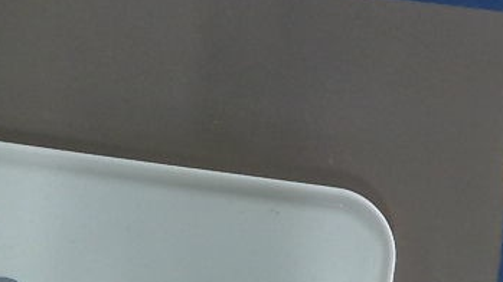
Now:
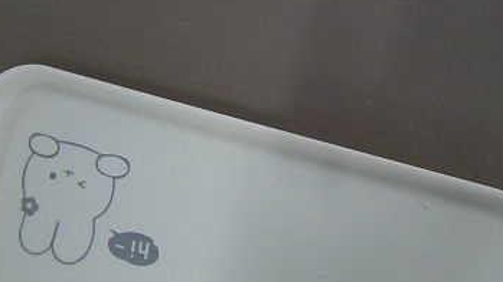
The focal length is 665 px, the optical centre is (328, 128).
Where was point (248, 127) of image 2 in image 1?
[100, 159]
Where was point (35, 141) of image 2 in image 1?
out of view
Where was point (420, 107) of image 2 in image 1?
[262, 121]
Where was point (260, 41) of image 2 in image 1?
[101, 74]
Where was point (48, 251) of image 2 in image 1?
out of view
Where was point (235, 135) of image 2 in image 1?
[88, 169]
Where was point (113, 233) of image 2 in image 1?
out of view
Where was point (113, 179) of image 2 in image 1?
out of view
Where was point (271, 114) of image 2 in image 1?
[121, 144]
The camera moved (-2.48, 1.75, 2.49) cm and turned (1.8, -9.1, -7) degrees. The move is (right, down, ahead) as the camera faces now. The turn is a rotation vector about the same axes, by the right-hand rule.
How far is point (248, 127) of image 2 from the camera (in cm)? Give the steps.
In image 1: (100, 159)
Lens distortion: small
Without the rotation = (100, 159) rotated by (-1.8, 9.1, 7) degrees = (209, 158)
Disparity in x = 209 − 248 = -39 px
Pixels from centre = 209 − 328 = -119 px
Depth = (focal length × move right − pixels from centre × move ahead) / disparity = (665 × (-2.48) − (-119) × 2.49) / (-39) = (-1649.2 − (-296.31)) / (-39) = -1352.89 / (-39) = 34.7 cm
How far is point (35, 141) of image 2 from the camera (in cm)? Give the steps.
In image 1: out of view, so can't triangulate
Depth ≈ 36.2 cm
